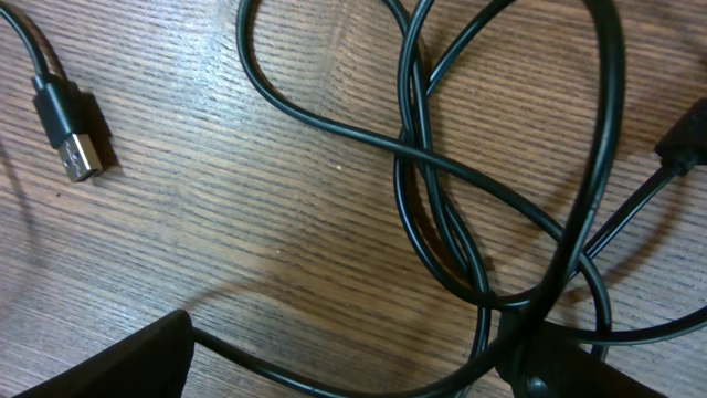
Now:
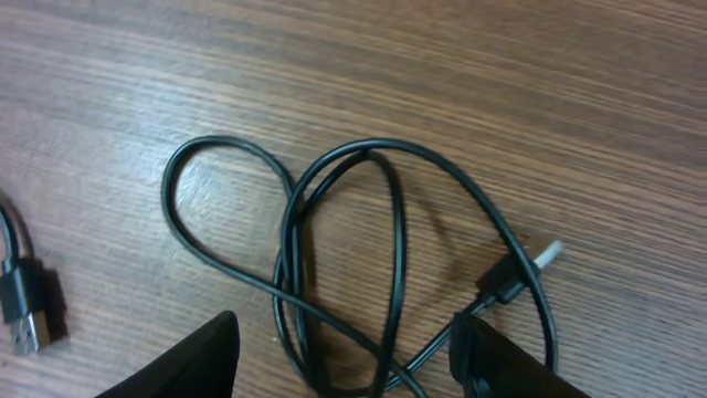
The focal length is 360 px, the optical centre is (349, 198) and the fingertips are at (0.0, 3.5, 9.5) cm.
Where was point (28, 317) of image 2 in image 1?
[73, 139]
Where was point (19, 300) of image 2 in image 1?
[59, 119]
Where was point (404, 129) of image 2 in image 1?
out of view
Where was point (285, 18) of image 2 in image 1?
out of view
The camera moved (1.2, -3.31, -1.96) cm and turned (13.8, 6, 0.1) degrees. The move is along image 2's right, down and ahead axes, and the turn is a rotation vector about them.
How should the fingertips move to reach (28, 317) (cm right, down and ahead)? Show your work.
Same point in image 1: (73, 139)
Lens distortion: small
With the camera's turn undone = (73, 139) rotated by (-13.8, -6, -0.1) degrees = (11, 226)
Shift in y = 226 - 317 = -91 px
Pixels from centre = 226 - 198 = 28 px
Depth = (focal length * move down - pixels from centre * move ahead) / shift = (360 * (-3.31) - 28 * (-1.96)) / (-91) = (-1191.6 - (-54.88)) / (-91) = -1136.72 / (-91) = 12.5 cm
Right of the camera ~ -11.3 cm
Down from the camera ~ 4.2 cm
Offset = (right, down, depth) - fingertips = (-11.3, 4.2, 12.5) - (0.0, 3.5, 9.5) = (-11.3, 0.7, 3.0) cm
If I closed now, would that point be between the fingertips? no
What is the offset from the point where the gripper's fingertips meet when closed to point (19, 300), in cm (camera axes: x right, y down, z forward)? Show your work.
Same point in image 1: (59, 119)
Lens distortion: small
With the camera's turn undone = (59, 119) rotated by (-13.8, -6, -0.1) degrees = (-1, 204)
Shift in y = 204 - 300 = -96 px
Pixels from centre = 204 - 198 = 6 px
Depth = (focal length * move down - pixels from centre * move ahead) / shift = (360 * (-3.31) - 6 * (-1.96)) / (-96) = (-1191.6 - (-11.76)) / (-96) = -1179.84 / (-96) = 12.3 cm
Right of the camera ~ -11.5 cm
Down from the camera ~ 3.5 cm
Offset = (right, down, depth) - fingertips = (-11.5, 3.5, 12.3) - (0.0, 3.5, 9.5) = (-11.5, 0.0, 2.8) cm
If I closed now, would that point be between the fingertips? no
